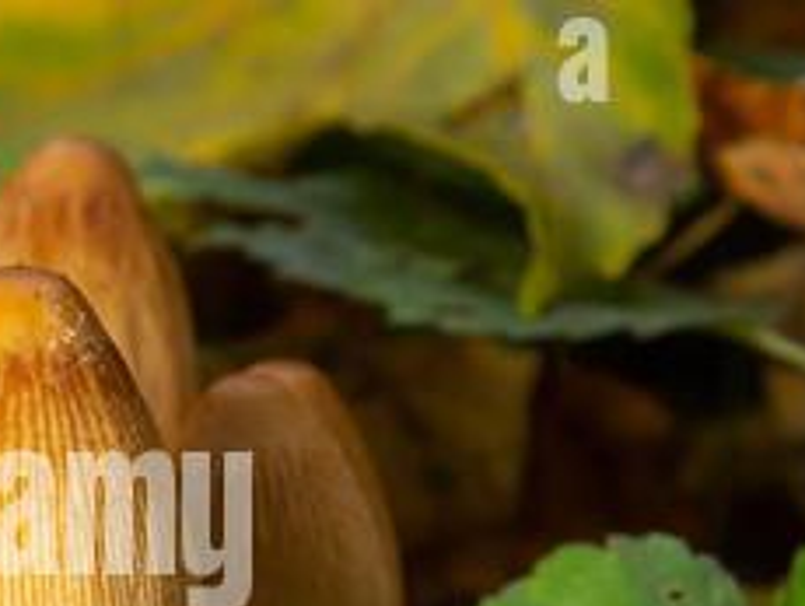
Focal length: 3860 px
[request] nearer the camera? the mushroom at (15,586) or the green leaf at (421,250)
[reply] the mushroom
